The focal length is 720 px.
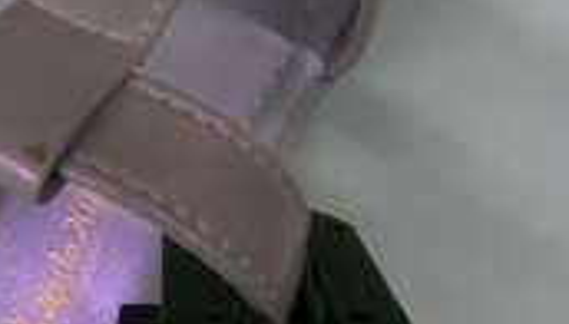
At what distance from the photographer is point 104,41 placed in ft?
0.248

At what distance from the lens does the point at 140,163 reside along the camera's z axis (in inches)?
2.84

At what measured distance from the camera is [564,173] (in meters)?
0.143

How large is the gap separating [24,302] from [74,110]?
0.044 m

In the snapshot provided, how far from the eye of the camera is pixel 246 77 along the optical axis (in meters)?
0.105

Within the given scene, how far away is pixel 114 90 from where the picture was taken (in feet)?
0.240

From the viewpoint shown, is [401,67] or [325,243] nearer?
[325,243]

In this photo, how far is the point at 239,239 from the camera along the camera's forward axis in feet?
0.255

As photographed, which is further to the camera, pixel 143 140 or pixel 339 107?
pixel 339 107

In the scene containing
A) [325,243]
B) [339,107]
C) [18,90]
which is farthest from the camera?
[339,107]

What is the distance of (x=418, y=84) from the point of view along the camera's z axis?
0.137 meters

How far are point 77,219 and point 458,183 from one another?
2.94 inches

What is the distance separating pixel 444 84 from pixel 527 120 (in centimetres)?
1.7

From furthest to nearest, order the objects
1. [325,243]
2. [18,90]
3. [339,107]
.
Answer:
[339,107] → [325,243] → [18,90]

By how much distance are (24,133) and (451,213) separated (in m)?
0.094

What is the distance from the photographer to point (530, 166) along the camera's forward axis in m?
0.142

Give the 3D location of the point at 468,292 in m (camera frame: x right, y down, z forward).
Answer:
(0.035, 0.025, 0.143)

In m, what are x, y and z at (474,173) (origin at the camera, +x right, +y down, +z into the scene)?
(0.035, 0.002, 0.141)

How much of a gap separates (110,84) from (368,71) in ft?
0.234

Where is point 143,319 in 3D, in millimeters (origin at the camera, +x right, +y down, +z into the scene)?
(-17, 19, 85)

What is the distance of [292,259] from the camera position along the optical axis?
8.5cm

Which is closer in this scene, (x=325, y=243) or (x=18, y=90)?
(x=18, y=90)
